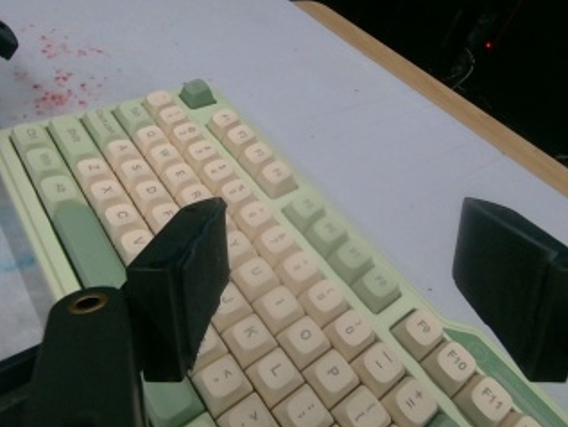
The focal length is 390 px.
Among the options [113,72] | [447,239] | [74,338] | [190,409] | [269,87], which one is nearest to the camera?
[74,338]

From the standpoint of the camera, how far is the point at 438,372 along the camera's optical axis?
0.16 metres

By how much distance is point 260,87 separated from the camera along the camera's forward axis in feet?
1.18

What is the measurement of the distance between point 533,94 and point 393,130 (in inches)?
58.06

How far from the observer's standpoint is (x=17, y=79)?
0.30 metres

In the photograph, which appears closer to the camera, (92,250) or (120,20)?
(92,250)

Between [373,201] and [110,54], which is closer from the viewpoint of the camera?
[373,201]

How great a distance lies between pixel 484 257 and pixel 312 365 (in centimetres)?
9.7

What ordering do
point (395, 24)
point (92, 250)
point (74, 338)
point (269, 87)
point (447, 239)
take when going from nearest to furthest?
1. point (74, 338)
2. point (92, 250)
3. point (447, 239)
4. point (269, 87)
5. point (395, 24)

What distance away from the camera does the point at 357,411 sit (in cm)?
14.9

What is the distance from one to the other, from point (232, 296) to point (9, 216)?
137 mm

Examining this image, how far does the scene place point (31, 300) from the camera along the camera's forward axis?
0.622 feet

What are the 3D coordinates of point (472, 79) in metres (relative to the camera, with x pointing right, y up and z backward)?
(0.842, 0.598, -1.680)

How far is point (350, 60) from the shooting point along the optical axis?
1.435 ft

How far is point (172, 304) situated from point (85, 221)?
143 mm

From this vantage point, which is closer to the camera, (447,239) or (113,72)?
(447,239)

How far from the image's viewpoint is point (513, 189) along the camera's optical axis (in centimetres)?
32.7

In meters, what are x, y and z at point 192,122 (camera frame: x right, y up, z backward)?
(-0.058, 0.058, -0.256)

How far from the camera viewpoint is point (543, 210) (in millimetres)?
313

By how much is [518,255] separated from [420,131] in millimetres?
310

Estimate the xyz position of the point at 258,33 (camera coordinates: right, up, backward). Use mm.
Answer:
(-27, 202, -437)

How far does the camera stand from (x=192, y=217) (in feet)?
0.29

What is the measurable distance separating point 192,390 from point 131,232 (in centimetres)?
8.0
